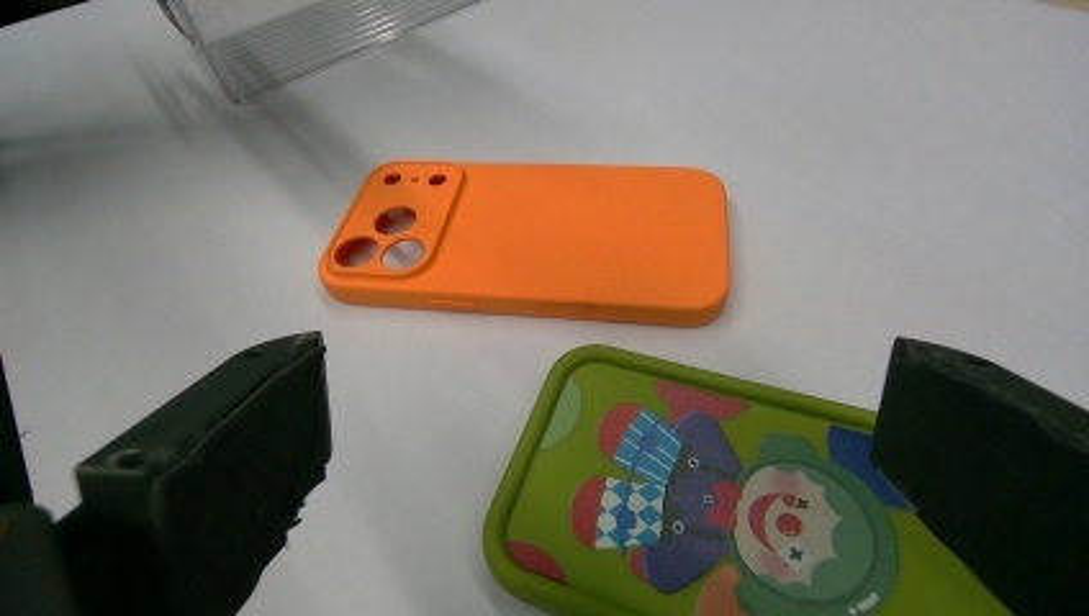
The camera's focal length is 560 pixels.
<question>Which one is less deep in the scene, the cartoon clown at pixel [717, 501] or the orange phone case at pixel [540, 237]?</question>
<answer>Between the cartoon clown at pixel [717, 501] and the orange phone case at pixel [540, 237], the one that comes first in depth is the cartoon clown.</answer>
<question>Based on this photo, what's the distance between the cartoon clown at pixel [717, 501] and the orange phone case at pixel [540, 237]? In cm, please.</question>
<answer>Taking depth into account, the cartoon clown at pixel [717, 501] and the orange phone case at pixel [540, 237] are 11.2 cm apart.</answer>
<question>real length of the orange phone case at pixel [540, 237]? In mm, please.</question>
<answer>Lengthwise, the orange phone case at pixel [540, 237] comes in at around 150 mm.</answer>
